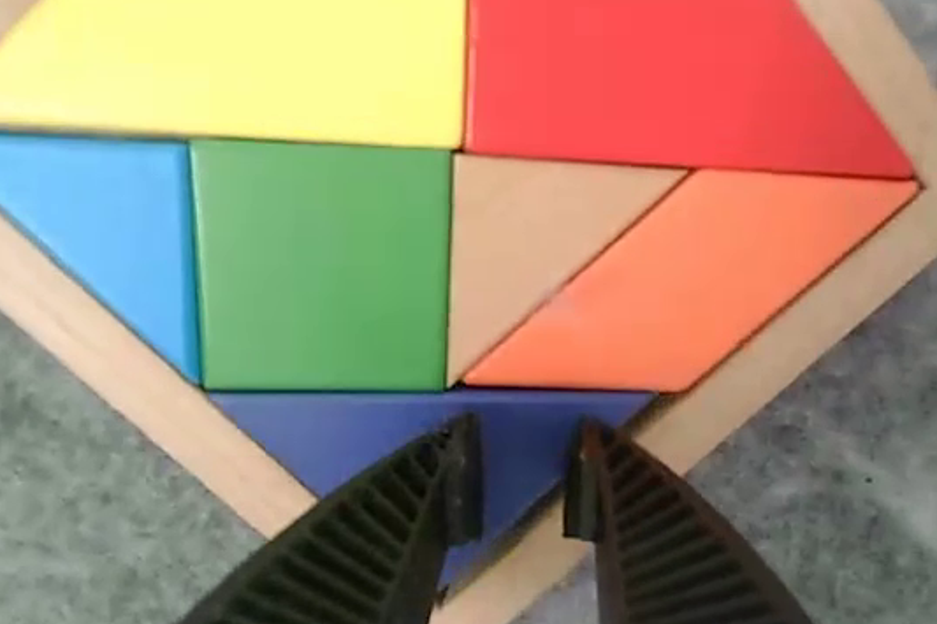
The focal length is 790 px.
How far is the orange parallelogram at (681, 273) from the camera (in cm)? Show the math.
Physical size ≈ 2.5 cm
Edge pixels: (637, 222), (740, 342)
Apparent size = √((740 - 637)² + (342 - 222)²) = 158 px
Distance from the camera = focal length × physical size / apparent size = 790 × 2.5 / 158 = 12.5 cm
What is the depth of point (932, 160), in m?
0.12
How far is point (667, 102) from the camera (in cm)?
11.1
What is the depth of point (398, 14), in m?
0.10
